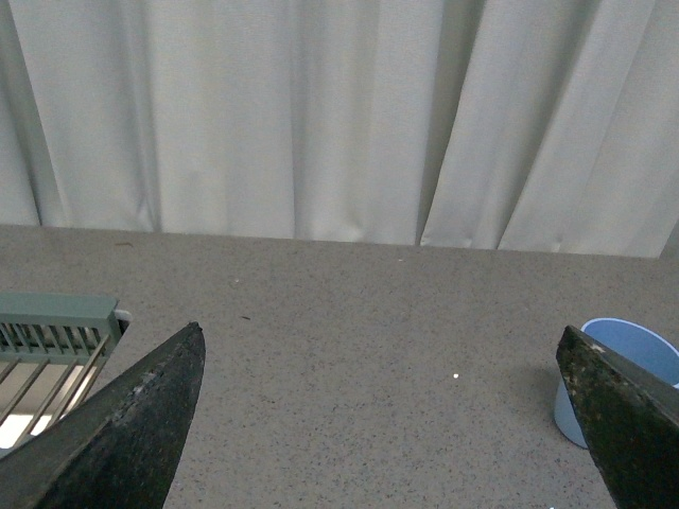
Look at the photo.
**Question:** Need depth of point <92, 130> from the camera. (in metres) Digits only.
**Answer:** 0.57

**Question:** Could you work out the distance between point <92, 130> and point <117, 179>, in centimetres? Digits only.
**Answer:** 7

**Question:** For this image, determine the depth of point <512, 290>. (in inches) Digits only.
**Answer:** 23

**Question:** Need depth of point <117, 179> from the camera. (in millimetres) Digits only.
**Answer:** 615

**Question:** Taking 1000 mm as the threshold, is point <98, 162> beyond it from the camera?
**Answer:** nope

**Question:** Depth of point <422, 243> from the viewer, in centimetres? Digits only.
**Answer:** 66

